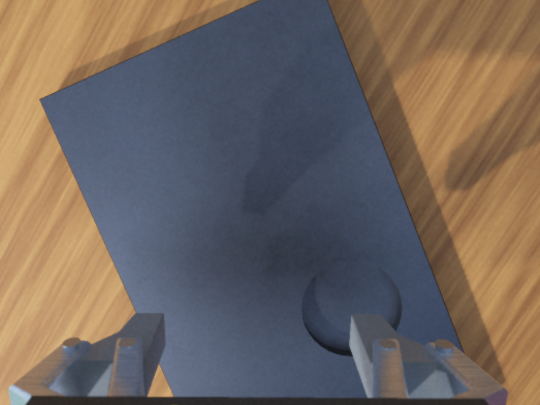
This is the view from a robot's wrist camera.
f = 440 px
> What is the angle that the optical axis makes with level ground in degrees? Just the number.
83
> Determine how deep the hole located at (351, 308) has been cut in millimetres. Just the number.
5
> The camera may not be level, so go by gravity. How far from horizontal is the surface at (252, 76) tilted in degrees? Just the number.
0
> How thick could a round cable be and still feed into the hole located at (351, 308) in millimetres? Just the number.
38
